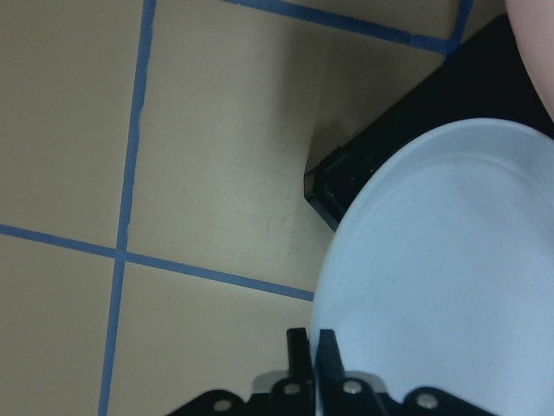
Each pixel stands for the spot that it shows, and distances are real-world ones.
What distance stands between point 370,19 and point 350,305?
0.230m

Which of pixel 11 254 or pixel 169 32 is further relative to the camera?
pixel 11 254

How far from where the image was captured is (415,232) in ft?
0.624

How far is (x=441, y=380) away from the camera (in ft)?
0.642

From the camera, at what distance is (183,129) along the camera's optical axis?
0.342m

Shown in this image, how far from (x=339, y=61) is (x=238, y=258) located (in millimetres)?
193

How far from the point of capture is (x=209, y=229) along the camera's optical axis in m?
0.369

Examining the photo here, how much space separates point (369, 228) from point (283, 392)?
92mm

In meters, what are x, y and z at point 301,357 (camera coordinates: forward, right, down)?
(0.130, 0.006, 0.049)

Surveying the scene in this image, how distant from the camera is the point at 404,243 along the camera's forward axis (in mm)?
189

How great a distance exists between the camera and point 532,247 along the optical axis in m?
0.208

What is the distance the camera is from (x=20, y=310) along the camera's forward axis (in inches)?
15.58

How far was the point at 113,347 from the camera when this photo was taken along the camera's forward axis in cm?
39.5

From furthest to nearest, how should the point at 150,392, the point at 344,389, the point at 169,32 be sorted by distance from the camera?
the point at 150,392
the point at 169,32
the point at 344,389

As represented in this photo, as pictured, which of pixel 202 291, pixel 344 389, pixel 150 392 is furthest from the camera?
pixel 150 392

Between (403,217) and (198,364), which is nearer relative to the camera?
(403,217)

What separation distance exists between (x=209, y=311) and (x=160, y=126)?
0.177m

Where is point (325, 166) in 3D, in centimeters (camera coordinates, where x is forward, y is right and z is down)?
(30.9, 3.2, -3.0)

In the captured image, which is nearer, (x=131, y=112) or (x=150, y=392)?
(x=131, y=112)

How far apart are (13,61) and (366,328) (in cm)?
34.5

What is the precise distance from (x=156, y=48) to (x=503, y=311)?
11.94 inches

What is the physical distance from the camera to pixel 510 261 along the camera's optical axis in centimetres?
20.5

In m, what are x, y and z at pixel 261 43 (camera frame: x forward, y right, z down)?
(0.317, -0.017, -0.128)
